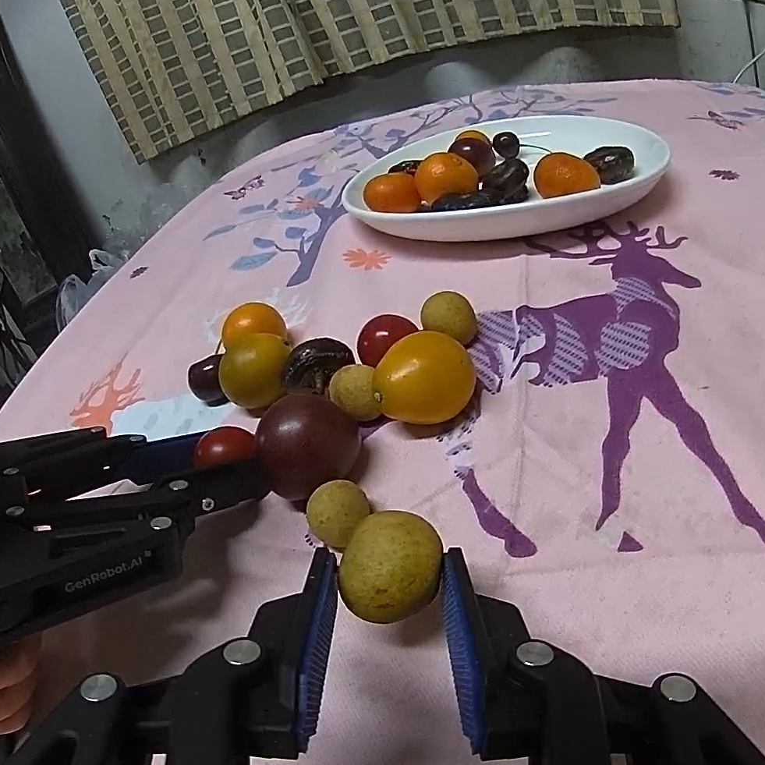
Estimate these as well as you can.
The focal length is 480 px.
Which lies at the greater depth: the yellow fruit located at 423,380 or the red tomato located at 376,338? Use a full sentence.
Of the two, the yellow fruit located at 423,380 and the red tomato located at 376,338, the farther is the red tomato.
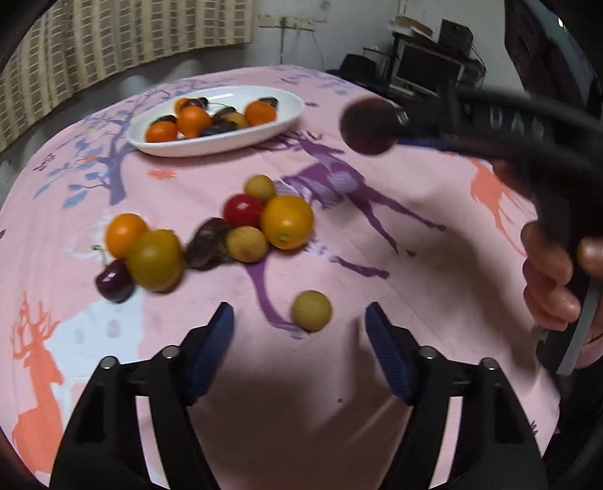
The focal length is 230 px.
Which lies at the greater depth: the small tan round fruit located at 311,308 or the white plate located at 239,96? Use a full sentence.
Of the two, the small tan round fruit located at 311,308 and the white plate located at 239,96, the farther is the white plate.
